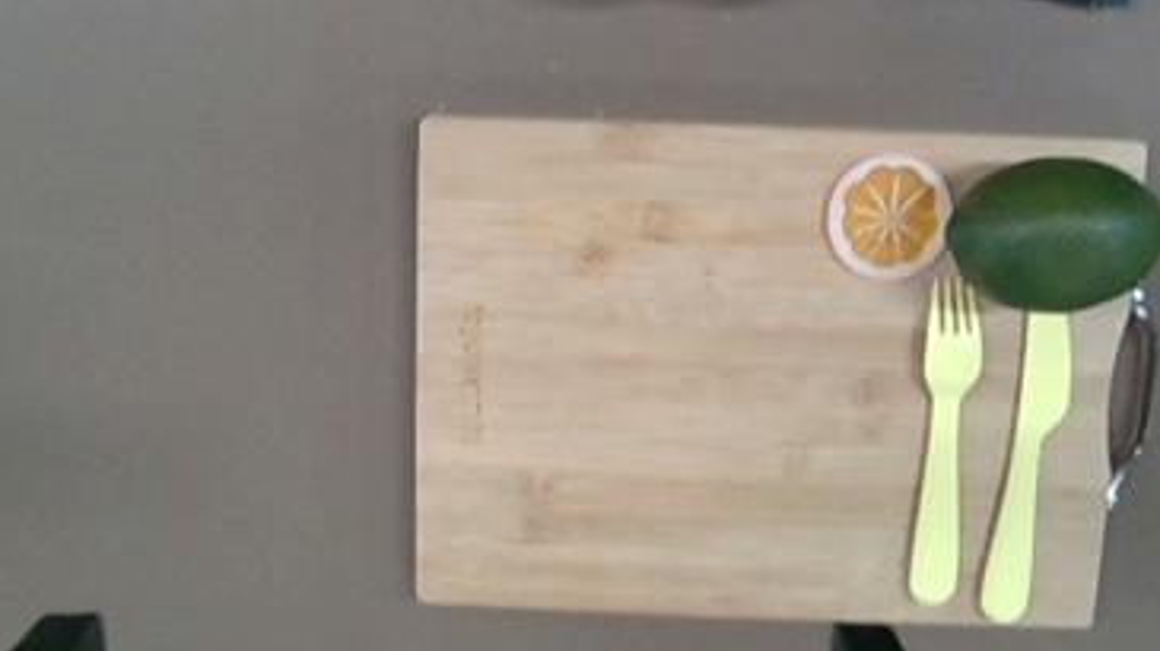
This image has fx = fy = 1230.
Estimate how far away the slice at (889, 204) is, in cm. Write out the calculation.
True span ≈ 5.5 cm
Endpoints: (889, 157), (889, 277)
Span in pixels = 277 - 157 = 120 px
Depth = focal length * true span / span in pixels = 1230 * 5.5 / 120 = 56.4 cm
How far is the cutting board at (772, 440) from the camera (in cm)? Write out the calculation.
True span ≈ 23.7 cm
Endpoints: (767, 618), (783, 130)
Span in pixels = sqrt((783 - 767)^2 + (618 - 130)^2) = 488 px
Depth = focal length * true span / span in pixels = 1230 * 23.7 / 488 = 59.7 cm
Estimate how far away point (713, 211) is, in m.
0.56
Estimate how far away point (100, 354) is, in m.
0.60
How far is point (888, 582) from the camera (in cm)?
58.8
